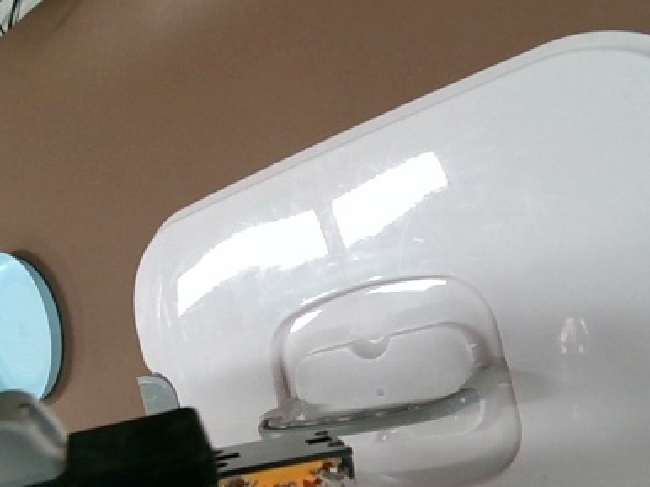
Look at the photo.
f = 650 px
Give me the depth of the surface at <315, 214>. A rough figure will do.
32 centimeters, roughly.
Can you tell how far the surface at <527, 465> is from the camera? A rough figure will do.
Looks like 26 centimeters.
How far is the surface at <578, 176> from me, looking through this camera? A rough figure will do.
Looks like 24 centimeters.
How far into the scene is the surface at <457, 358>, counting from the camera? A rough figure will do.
28 centimeters.
